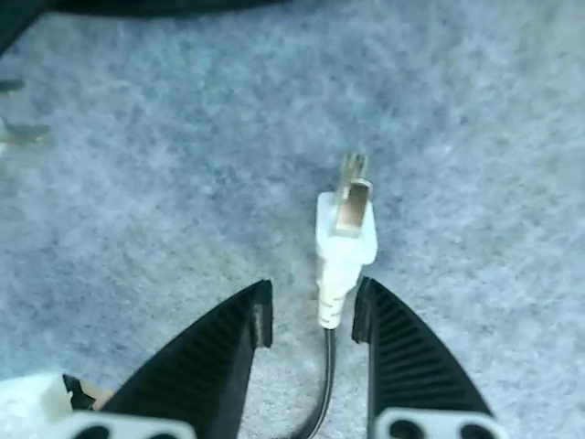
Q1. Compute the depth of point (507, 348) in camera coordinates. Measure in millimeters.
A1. 129 mm

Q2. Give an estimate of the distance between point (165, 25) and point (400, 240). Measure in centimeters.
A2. 7.9 cm

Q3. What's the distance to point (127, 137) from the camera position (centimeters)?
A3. 10.8 cm

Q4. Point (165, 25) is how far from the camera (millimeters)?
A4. 94 mm

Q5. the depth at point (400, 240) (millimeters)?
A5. 114 mm

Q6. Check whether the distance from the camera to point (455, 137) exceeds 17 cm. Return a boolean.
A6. false

